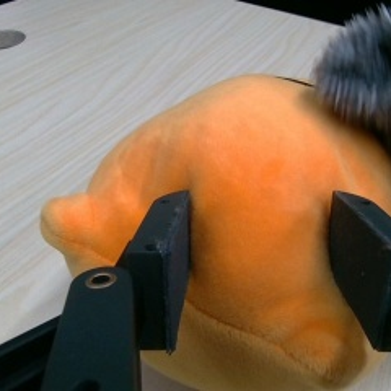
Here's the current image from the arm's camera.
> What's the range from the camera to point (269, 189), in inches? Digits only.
3.7
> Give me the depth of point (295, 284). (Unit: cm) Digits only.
9.0
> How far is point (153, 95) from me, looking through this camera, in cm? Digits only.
30.2
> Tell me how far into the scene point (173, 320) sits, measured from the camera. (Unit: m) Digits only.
0.077
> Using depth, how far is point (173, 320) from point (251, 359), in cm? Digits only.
2.7
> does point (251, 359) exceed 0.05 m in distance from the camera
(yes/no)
Yes
